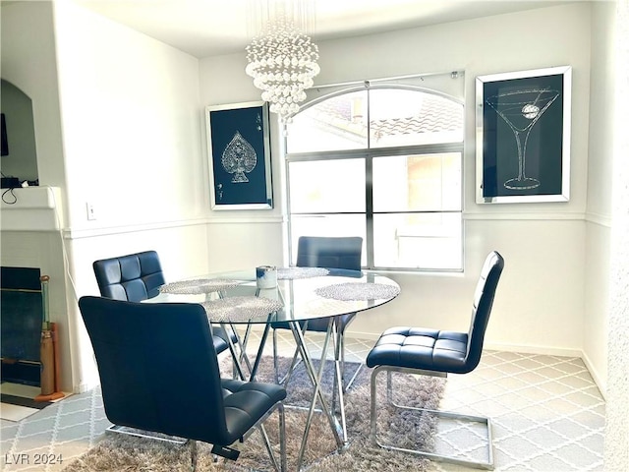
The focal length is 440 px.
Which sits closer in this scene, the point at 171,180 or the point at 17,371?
the point at 17,371

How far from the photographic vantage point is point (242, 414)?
5.33ft

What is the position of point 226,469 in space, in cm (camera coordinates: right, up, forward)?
(-40, -107, 204)

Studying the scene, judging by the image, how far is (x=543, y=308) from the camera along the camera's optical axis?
3379mm

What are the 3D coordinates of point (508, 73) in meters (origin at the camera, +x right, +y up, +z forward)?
(1.44, 1.20, 3.28)

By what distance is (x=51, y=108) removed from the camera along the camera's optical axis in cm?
289

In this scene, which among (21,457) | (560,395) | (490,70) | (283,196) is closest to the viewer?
(21,457)

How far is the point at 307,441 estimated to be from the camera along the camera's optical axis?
2168 mm

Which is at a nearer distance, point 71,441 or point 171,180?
point 71,441

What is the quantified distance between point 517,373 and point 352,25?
111 inches

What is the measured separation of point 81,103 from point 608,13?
3.39 m

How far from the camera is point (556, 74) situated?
124 inches

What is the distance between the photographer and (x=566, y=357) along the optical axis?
10.9ft

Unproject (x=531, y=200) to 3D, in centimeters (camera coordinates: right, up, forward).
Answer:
(161, 27, 330)

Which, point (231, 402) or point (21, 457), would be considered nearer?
point (231, 402)

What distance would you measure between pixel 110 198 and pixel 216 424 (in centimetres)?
230

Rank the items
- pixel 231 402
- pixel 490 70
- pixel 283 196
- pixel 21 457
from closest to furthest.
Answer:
pixel 231 402, pixel 21 457, pixel 490 70, pixel 283 196

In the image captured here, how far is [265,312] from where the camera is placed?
1.97 m

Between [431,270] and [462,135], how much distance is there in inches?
44.2

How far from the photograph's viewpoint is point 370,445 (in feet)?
7.14

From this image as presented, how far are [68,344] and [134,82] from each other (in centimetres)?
202

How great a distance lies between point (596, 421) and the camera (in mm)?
2389

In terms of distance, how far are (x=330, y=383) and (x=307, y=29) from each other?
2.61 meters
